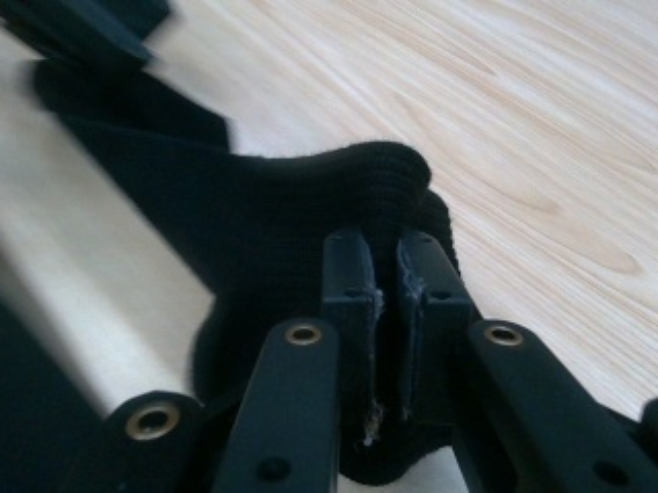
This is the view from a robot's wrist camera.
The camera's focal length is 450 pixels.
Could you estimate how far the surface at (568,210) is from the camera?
The depth of the surface at (568,210) is 0.207 m.
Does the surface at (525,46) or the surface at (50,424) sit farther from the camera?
Given the surface at (525,46) and the surface at (50,424), the farther one from the lens is the surface at (525,46).
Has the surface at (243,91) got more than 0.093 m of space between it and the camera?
yes
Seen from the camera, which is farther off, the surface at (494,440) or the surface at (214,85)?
Of the surface at (494,440) and the surface at (214,85), the more distant from the viewpoint is the surface at (214,85).
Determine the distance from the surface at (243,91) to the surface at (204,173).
The surface at (243,91) and the surface at (204,173) sit about 0.129 m from each other.
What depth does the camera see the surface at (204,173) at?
Relative to the camera, the surface at (204,173) sits at a depth of 0.116 m.
